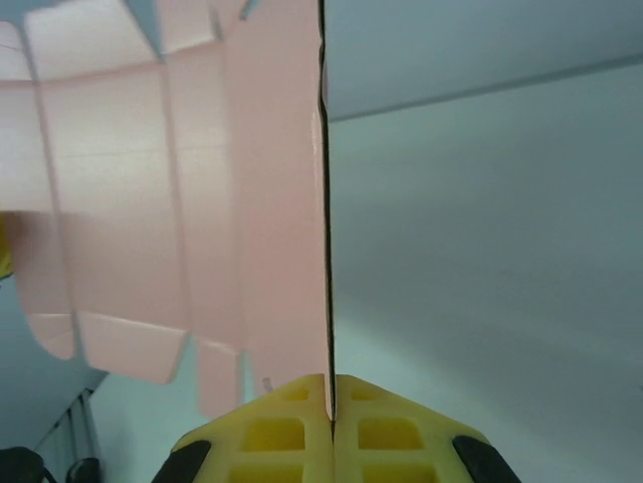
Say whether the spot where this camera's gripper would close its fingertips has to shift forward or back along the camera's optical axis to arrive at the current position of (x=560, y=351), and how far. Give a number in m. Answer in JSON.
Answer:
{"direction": "forward", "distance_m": 0.178}

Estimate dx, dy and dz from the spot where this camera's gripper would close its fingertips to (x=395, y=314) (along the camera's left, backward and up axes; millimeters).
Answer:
(-69, -290, -36)

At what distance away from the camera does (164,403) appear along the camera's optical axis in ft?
1.76

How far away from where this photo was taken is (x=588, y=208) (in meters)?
0.33

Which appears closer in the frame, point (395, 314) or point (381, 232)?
point (395, 314)

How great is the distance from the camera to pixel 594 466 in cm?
22.4

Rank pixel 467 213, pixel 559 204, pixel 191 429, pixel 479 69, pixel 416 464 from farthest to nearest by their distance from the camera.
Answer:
pixel 479 69 > pixel 191 429 > pixel 467 213 > pixel 559 204 > pixel 416 464

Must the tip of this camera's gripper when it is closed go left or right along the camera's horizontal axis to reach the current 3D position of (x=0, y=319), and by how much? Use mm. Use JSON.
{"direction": "left", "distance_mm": 503}

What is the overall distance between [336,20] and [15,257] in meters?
0.60

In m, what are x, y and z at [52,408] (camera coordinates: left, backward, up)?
(0.464, -0.665, -0.286)

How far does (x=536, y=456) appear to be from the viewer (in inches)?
9.56

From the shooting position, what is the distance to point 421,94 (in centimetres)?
64.0

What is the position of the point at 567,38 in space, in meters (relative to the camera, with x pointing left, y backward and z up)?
(-0.277, -0.442, 0.230)

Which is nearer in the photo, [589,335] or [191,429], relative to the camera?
[589,335]

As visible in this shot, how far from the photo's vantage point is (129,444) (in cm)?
52.8

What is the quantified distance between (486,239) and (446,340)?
107mm

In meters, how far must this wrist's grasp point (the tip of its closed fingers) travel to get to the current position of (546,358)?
0.24

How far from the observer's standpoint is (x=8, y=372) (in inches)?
24.44

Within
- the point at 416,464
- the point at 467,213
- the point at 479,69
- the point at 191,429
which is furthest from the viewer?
the point at 479,69

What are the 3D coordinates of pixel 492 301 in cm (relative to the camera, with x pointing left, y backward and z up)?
(-14.2, -32.8, -5.1)

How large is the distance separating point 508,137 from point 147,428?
1.924 ft

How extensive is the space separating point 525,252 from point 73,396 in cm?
75.2

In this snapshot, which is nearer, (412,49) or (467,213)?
(467,213)

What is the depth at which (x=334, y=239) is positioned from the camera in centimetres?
52.9

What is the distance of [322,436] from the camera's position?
0.07m

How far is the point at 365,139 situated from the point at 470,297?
38.7 cm
